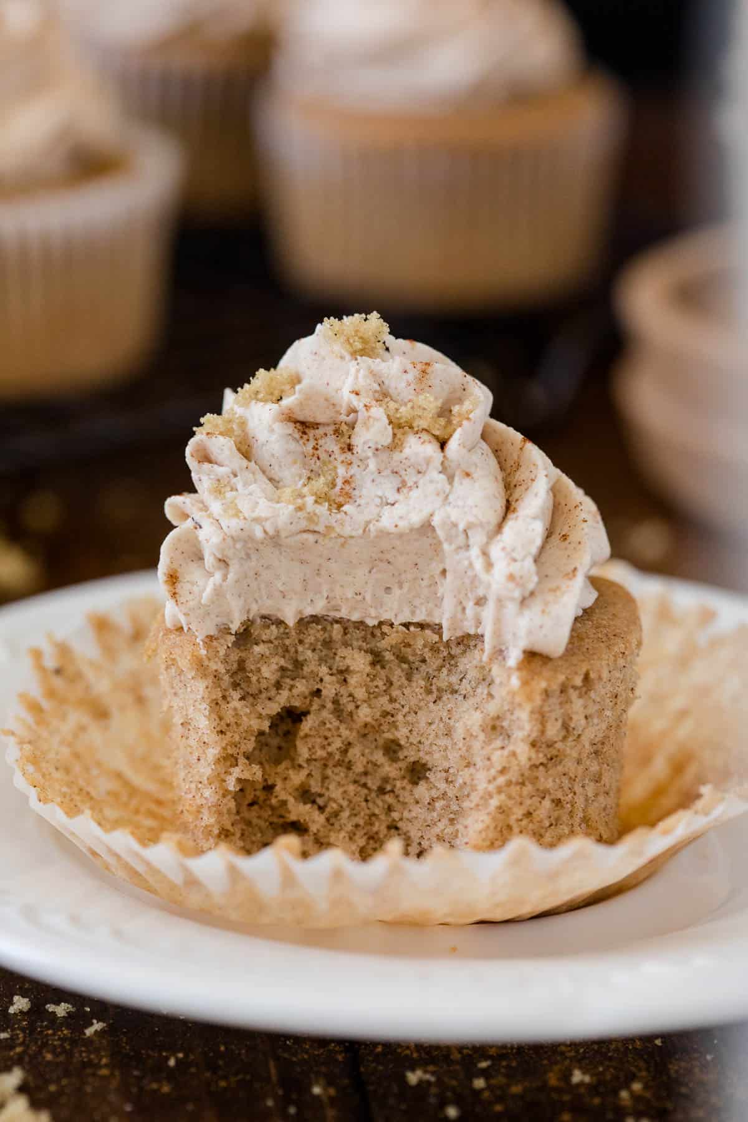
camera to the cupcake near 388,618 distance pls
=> About 11.0 inches.
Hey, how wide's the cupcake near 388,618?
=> About 2.4 inches.
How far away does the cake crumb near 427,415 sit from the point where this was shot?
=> About 10.8 inches.
